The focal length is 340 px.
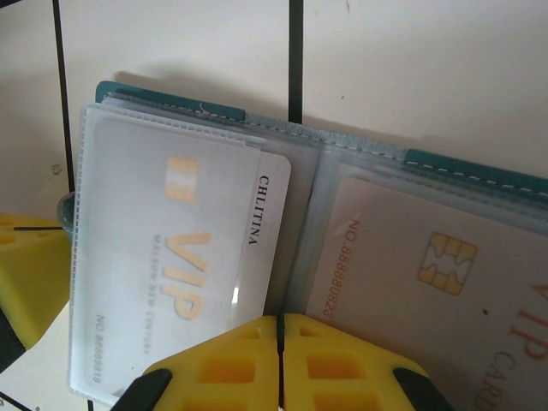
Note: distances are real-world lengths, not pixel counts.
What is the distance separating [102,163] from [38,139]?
78 mm

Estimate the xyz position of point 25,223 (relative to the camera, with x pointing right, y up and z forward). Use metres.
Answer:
(-0.096, -0.006, 0.129)

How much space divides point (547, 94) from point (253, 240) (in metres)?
0.07

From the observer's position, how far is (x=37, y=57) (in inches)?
5.38

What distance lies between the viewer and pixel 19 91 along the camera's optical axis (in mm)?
146

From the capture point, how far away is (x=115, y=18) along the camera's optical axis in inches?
4.48

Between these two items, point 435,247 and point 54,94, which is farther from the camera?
point 54,94

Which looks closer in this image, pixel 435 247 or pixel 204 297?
pixel 435 247

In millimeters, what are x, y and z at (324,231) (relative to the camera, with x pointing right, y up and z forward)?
(12, -5, 81)

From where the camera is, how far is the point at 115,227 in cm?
9.4

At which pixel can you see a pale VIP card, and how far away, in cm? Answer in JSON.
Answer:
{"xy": [188, 274], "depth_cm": 9.1}

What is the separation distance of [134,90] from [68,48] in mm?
40

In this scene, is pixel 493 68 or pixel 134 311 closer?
pixel 493 68

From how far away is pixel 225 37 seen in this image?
95 mm

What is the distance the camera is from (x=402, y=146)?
7.7cm

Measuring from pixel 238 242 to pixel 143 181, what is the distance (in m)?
0.03

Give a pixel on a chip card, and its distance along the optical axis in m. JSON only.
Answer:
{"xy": [427, 282], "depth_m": 0.071}

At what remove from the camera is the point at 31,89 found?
14.1 centimetres

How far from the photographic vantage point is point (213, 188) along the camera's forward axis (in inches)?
3.36
